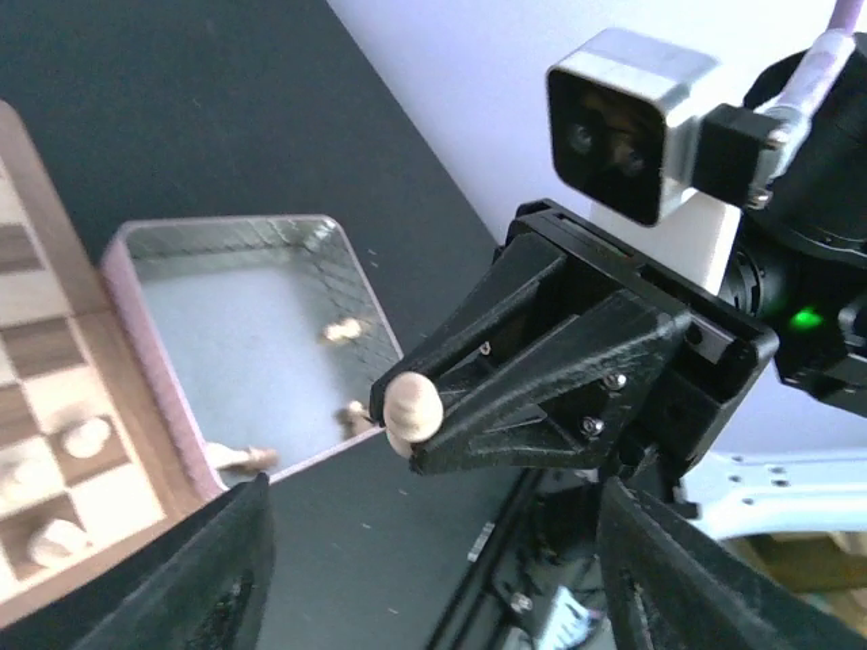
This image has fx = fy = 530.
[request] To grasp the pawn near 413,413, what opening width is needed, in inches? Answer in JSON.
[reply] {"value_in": 0.6}
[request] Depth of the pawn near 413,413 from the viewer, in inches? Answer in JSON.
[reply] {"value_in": 5.3}
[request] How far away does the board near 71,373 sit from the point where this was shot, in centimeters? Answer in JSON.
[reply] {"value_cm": 27.7}
